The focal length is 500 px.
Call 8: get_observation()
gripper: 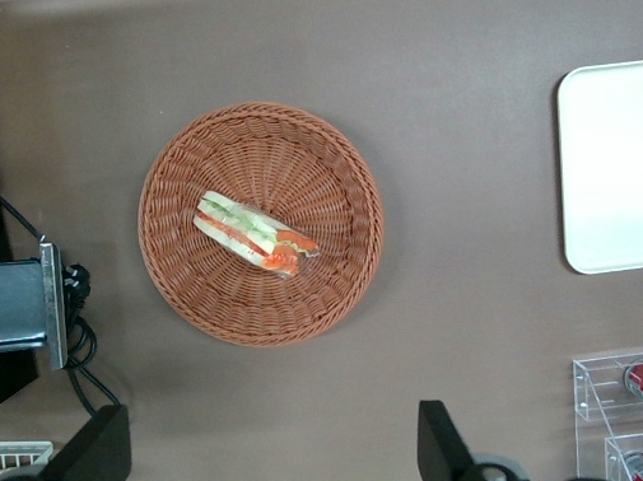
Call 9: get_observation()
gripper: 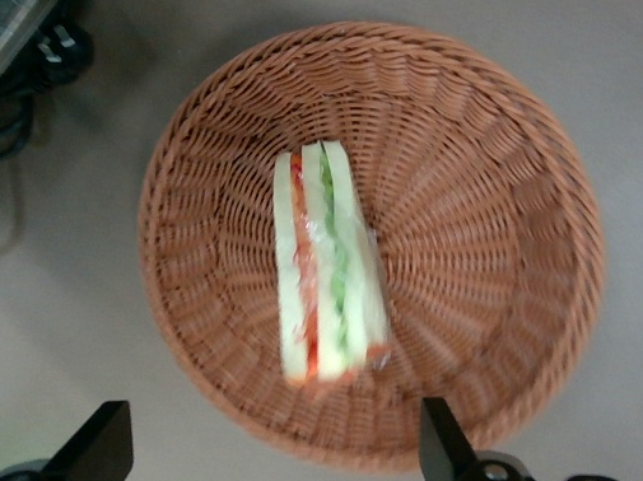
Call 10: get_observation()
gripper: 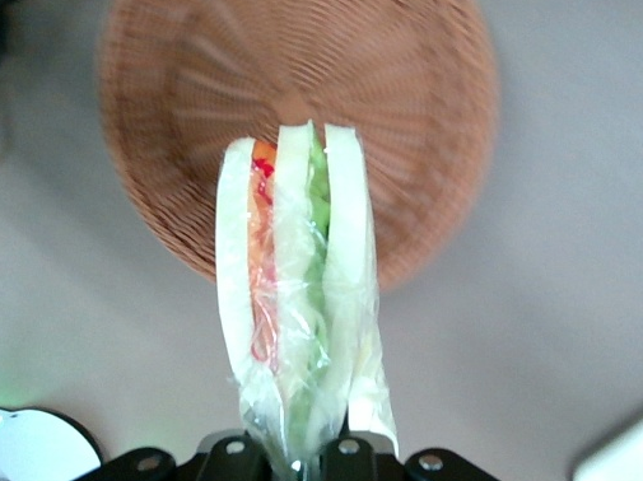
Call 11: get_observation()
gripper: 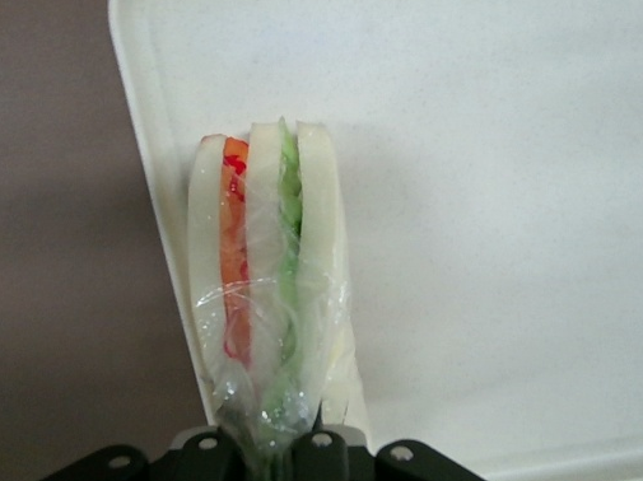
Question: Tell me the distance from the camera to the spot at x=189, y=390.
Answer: 23 cm

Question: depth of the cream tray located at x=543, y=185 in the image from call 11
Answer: 21 cm

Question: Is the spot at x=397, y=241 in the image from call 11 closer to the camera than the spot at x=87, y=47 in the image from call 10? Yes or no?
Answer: Yes

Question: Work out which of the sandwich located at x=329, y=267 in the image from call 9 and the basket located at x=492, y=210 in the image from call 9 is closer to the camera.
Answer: The sandwich

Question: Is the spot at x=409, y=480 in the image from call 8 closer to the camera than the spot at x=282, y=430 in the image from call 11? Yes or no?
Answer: No

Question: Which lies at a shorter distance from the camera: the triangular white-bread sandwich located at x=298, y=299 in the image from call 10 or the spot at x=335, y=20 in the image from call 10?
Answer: The triangular white-bread sandwich located at x=298, y=299 in the image from call 10

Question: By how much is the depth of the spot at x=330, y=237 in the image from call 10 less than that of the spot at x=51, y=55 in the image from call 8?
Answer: 46 cm

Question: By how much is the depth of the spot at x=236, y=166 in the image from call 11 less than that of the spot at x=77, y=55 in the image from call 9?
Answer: 18 cm

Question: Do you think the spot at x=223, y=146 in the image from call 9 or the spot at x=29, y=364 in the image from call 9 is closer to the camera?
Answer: The spot at x=223, y=146 in the image from call 9

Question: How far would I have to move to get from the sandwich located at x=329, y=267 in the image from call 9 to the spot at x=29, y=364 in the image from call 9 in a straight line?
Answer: 35 cm

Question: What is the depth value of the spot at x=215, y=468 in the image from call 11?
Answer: 11 cm

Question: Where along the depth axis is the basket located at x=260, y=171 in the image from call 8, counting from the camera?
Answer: 63 cm

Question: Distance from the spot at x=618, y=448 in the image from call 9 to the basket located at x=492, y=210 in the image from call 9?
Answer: 20 cm

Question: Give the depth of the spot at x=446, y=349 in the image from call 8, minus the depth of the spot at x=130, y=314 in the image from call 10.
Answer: 15 cm

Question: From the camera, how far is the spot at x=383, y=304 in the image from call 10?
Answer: 44 cm

